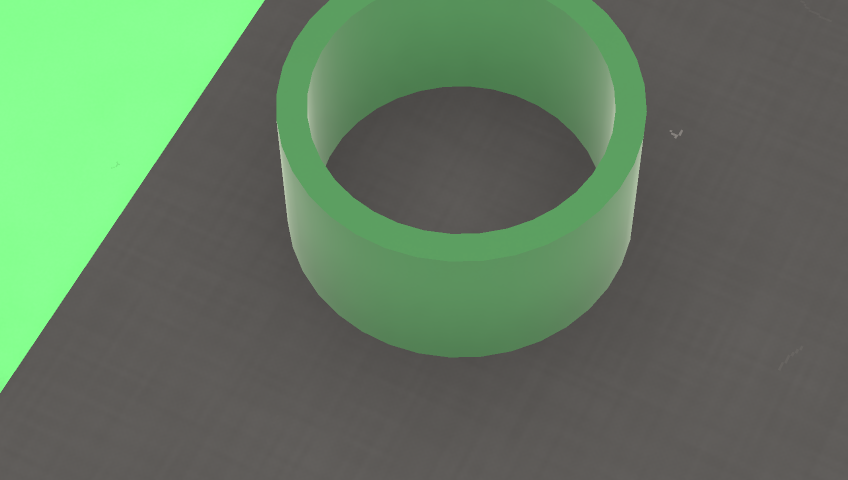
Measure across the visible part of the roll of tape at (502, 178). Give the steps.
True span ≈ 8.7 cm
Edge pixels: (283, 178), (637, 178)
Apparent span = 637 - 283 = 354 px
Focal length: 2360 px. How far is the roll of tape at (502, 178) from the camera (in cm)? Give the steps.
Depth = focal length · true span / apparent span = 2360 · 8.7 / 354 = 58.0 cm
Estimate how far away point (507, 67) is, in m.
0.631
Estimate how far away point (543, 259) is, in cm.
56.6
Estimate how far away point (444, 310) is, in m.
0.579
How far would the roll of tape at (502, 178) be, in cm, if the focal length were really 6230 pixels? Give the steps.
Depth = focal length · true span / apparent span = 6230 · 8.7 / 354 = 153.1 cm
